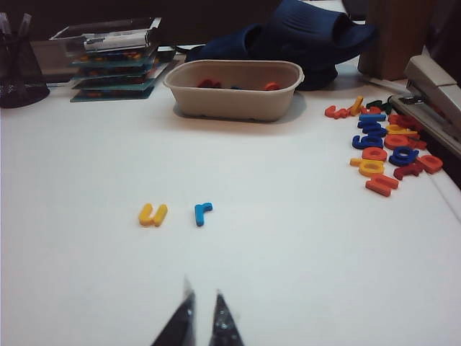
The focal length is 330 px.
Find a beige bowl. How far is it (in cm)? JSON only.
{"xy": [232, 90], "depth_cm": 40.7}
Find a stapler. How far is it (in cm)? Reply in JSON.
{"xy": [432, 90], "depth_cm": 37.5}
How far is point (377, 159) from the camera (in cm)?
34.5
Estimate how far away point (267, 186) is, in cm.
32.8
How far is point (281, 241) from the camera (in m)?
0.27
